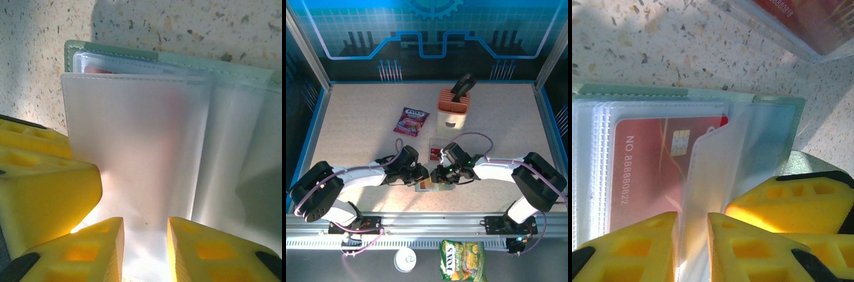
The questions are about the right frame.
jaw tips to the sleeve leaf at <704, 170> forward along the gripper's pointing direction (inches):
1.0
